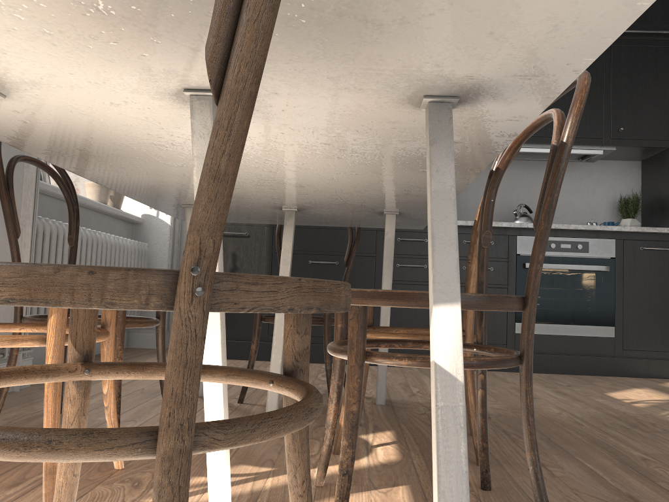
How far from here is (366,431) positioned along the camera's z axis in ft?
6.18

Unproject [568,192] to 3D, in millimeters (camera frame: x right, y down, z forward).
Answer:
(1749, -475, 4340)

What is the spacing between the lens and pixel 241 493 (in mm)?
1261

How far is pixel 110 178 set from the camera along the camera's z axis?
1.68 meters

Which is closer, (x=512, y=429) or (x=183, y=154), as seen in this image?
(x=183, y=154)

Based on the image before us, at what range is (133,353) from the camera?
3864mm

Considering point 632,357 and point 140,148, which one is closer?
point 140,148

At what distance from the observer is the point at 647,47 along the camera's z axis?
398cm

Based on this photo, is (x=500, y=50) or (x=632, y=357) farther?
(x=632, y=357)

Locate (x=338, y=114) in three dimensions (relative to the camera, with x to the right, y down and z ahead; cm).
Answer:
(1, -24, 100)

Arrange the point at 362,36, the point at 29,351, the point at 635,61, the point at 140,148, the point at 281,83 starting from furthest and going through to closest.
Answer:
the point at 635,61, the point at 29,351, the point at 140,148, the point at 281,83, the point at 362,36

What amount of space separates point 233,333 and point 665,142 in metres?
3.17

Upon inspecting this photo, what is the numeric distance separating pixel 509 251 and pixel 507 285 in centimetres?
22

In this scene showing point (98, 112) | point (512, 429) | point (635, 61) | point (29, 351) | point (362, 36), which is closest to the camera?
point (362, 36)

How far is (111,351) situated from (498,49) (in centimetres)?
109

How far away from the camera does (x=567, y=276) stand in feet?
12.1

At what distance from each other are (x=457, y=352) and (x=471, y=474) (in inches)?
34.1

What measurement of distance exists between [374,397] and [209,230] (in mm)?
2247

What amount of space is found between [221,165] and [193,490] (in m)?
1.08

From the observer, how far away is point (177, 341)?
1.27 ft

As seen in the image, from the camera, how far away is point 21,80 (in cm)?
90

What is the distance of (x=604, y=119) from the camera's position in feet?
13.0

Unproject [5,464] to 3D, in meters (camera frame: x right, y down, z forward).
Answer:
(-0.79, 0.50, 1.39)
